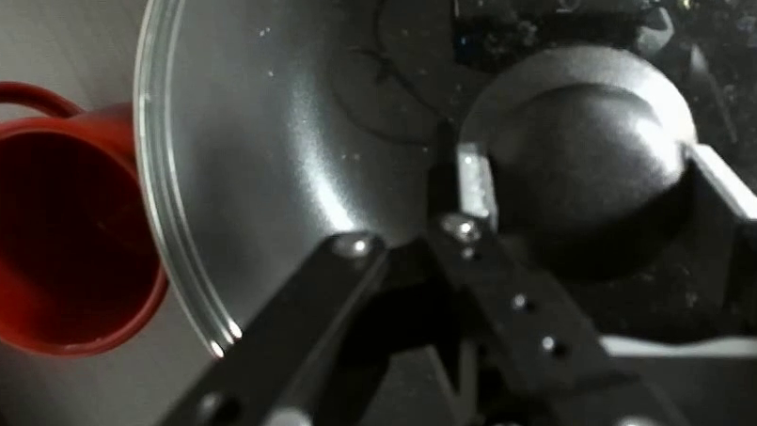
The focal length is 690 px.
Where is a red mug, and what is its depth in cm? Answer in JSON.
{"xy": [53, 233], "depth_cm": 30.9}
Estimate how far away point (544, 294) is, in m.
0.099
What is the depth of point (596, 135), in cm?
15.5
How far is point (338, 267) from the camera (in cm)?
11.1
